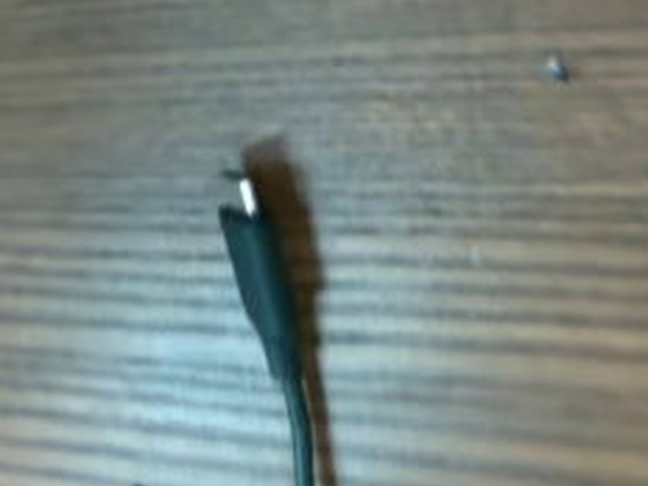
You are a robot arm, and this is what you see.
<question>what depth is the spot at (621,93) at
(Unit: centimeters) Roughly is fine. Return JSON.</question>
<answer>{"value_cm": 13}</answer>
<question>Give the depth of the spot at (65,60) relative to the camera. (Unit: centimeters) Roughly is fine. Return JSON.</question>
<answer>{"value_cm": 16}</answer>
<question>depth from camera for the spot at (157,481)
(Unit: centimeters) Roughly is fine. Return JSON.</question>
<answer>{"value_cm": 20}</answer>
<question>What is the distance between the spot at (180,423) and the spot at (621,93), measured point to point? (Unit: centimeters) Roughly is fine. Return JSON.</question>
<answer>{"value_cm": 11}</answer>
